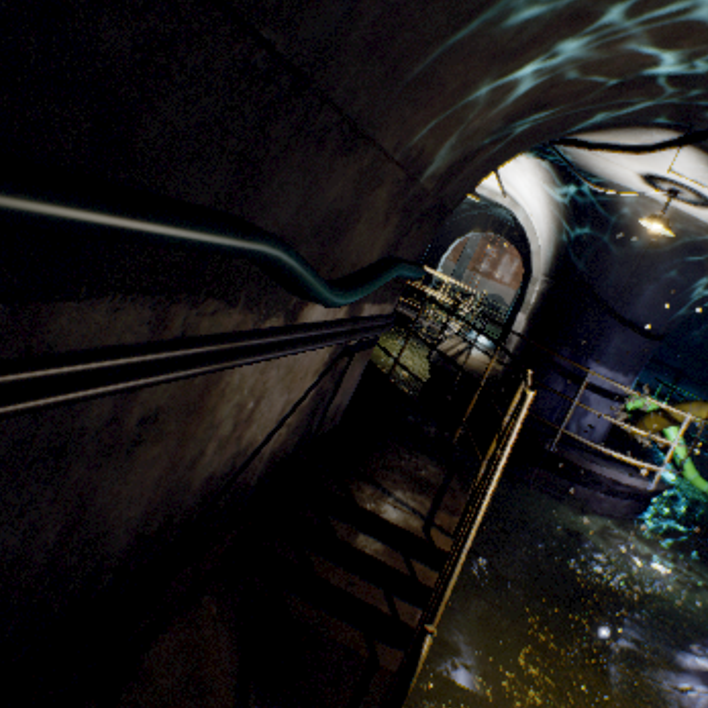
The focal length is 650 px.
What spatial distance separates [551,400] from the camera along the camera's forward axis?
1067 cm

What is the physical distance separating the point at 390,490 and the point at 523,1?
12.1 ft

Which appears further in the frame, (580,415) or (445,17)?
(580,415)

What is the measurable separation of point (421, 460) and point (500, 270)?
110ft

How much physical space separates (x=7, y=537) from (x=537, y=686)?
451 centimetres

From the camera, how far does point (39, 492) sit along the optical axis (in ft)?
7.76

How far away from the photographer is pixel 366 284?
4.21 m

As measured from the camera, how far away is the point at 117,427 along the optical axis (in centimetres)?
260

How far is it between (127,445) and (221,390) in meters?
0.65

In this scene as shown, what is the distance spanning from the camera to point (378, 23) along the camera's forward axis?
2339mm

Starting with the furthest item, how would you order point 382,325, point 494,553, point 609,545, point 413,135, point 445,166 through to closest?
point 609,545 > point 494,553 > point 382,325 > point 445,166 > point 413,135

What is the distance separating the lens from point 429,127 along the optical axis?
11.9 ft

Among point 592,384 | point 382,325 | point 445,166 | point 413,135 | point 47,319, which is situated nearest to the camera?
point 47,319

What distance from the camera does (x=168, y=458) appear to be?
3.16 metres

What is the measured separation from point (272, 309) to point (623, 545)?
7.09m

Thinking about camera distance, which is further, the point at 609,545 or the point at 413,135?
the point at 609,545

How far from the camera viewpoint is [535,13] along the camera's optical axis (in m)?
2.94

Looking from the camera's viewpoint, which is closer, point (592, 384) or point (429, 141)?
point (429, 141)

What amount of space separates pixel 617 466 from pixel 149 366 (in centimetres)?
891

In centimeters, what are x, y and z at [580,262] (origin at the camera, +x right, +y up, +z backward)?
(375, 152, -1031)

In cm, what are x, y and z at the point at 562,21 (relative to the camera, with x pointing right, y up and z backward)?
(106, 169, -313)

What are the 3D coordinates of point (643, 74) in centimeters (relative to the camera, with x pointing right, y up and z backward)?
(199, 193, -417)

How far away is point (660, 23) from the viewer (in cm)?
336
